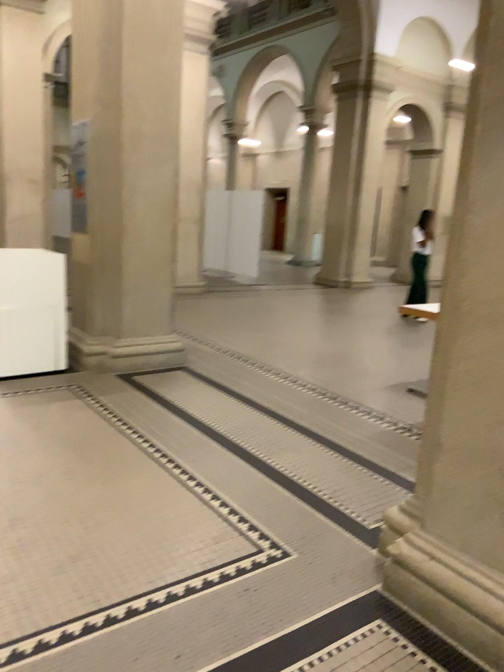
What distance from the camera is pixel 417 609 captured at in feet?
6.77

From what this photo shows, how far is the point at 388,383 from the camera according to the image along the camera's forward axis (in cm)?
485

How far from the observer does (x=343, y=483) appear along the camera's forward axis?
122 inches

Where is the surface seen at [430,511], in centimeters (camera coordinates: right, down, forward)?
(67, 68, 213)

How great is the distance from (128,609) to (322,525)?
3.32 ft

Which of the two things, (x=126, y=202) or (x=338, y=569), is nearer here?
(x=338, y=569)

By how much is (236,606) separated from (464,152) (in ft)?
6.00

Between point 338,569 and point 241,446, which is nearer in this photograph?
point 338,569

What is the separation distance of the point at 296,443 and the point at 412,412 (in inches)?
46.9

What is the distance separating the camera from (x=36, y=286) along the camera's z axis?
177 inches

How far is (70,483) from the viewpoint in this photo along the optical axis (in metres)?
2.89

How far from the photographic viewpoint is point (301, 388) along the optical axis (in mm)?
4711

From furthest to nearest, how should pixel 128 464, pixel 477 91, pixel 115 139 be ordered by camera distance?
pixel 115 139, pixel 128 464, pixel 477 91

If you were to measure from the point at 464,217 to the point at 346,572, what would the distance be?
57.8 inches

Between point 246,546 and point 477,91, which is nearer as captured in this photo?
point 477,91

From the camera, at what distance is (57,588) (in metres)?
2.10

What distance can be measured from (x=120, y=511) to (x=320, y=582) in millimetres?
996

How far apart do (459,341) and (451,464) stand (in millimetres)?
446

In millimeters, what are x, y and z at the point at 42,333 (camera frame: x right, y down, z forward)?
(-1726, -5, 4582)

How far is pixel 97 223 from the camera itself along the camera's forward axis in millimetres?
4957

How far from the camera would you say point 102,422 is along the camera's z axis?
3.72 metres

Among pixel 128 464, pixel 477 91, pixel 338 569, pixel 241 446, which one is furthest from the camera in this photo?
pixel 241 446

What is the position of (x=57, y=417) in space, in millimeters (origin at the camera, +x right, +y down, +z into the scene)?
(-1318, 562, 3779)
